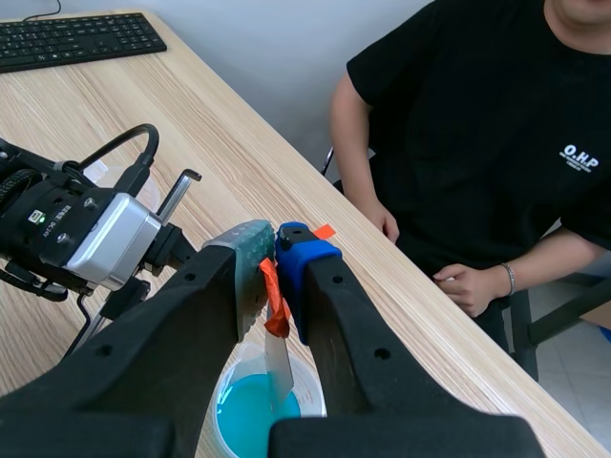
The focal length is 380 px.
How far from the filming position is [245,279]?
0.356ft

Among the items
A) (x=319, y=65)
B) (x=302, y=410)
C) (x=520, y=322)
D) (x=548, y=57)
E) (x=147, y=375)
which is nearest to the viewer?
(x=147, y=375)

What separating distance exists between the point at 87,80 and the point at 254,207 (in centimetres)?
36.6

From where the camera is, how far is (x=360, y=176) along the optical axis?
2.403ft

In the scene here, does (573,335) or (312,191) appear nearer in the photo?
(312,191)

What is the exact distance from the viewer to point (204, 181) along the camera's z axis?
0.545 meters

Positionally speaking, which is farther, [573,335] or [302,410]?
[573,335]

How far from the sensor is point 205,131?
1.997ft

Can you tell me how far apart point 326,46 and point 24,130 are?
0.612m

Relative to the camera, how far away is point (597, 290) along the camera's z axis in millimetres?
1074

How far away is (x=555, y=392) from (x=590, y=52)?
126.1cm

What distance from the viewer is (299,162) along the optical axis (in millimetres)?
620

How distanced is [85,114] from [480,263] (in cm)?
72.8

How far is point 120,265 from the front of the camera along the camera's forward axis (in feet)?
0.592

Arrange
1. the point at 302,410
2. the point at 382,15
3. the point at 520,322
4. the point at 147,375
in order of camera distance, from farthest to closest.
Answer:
the point at 520,322 → the point at 382,15 → the point at 302,410 → the point at 147,375

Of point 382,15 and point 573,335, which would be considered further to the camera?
point 573,335

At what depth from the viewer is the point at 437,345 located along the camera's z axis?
0.477 metres

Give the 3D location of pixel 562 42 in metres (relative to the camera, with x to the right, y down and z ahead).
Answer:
(0.355, -0.261, 0.520)

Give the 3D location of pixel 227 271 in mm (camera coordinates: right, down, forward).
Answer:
(-22, 11, 97)

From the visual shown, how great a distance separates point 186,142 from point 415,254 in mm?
456

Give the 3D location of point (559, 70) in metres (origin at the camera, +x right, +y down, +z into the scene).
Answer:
(0.360, -0.228, 0.535)

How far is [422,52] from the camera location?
63.6 cm

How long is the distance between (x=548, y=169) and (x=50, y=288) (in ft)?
2.182
